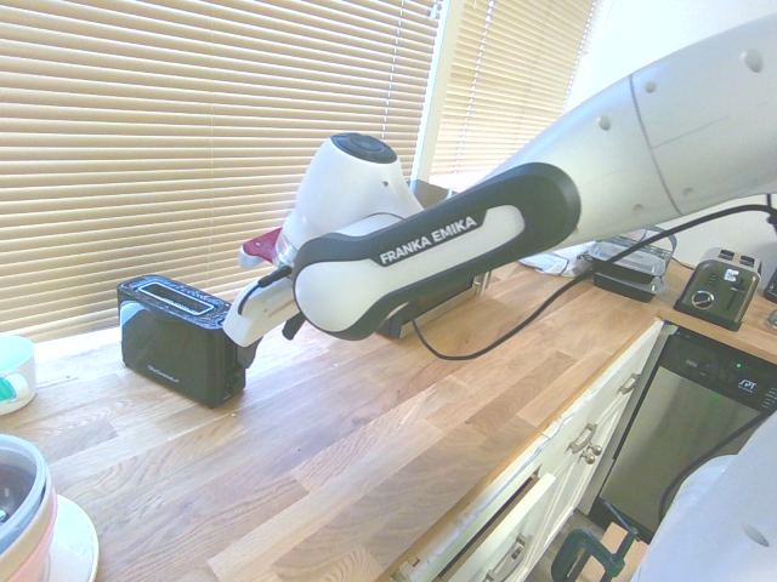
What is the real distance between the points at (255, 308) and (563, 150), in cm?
34.7
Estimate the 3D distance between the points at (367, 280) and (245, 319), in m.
0.20
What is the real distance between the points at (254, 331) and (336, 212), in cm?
17.6
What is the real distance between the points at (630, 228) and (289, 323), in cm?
48.8
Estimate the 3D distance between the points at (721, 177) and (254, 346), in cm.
51.2
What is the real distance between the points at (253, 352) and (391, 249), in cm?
32.6
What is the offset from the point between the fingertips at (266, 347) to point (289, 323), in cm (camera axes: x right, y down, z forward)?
3.0, -3.4, 1.5
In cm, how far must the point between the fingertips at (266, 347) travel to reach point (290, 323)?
4.9
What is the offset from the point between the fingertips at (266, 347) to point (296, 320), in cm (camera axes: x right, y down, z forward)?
4.3, -3.8, 0.5
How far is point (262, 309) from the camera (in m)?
0.53
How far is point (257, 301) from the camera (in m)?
0.53
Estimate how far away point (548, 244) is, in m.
0.34
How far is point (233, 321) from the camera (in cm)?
54.3
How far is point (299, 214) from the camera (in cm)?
51.0
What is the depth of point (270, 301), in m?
0.53
